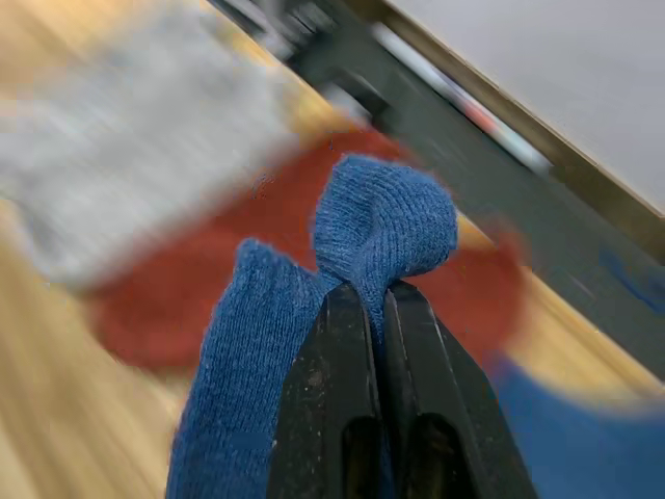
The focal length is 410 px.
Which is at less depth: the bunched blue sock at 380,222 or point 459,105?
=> The bunched blue sock at 380,222.
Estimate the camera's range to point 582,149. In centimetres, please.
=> About 90.5 cm.
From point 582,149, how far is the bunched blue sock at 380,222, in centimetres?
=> About 100.4 cm.
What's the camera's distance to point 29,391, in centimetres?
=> About 18.8 cm.
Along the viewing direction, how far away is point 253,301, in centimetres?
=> About 10.1 cm.
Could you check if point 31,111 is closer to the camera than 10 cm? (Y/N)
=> N.
